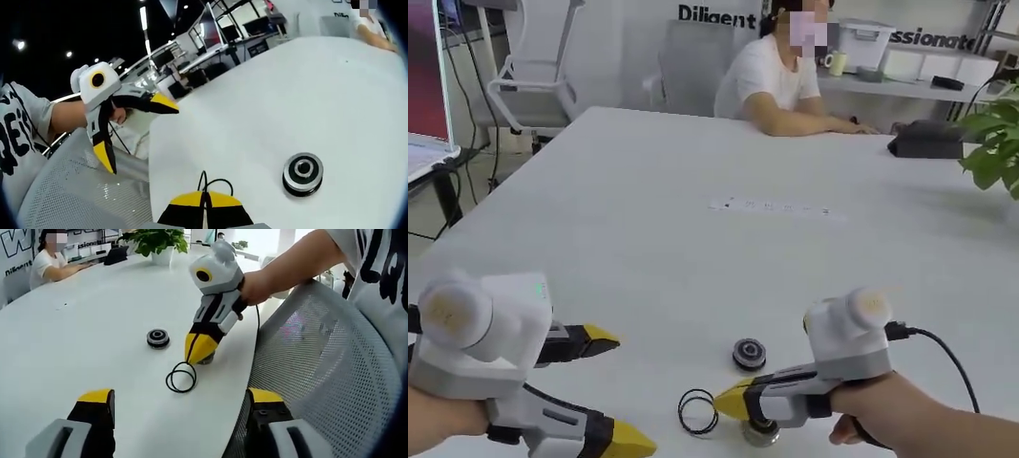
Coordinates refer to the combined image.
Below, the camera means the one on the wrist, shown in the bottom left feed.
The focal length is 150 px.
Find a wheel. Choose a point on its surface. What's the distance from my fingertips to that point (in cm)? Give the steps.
Where the fingertips would meet: pixel (191, 393), depth ≈ 11.6 cm
Wheel: pixel (158, 338), depth ≈ 27.5 cm
Ahead = object depth - fingertip depth = 27.5 - 11.6 = 15.9 cm
Right of the fingertips ≈ -5.7 cm
Down from the fingertips ≈ -3.1 cm
Straight-line distance = √(ahead² + right² + down²) = √(15.9² + (-5.7)² + (-3.1)²) = 17.2 cm
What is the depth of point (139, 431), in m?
0.15
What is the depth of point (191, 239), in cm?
490.9
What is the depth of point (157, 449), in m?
0.13
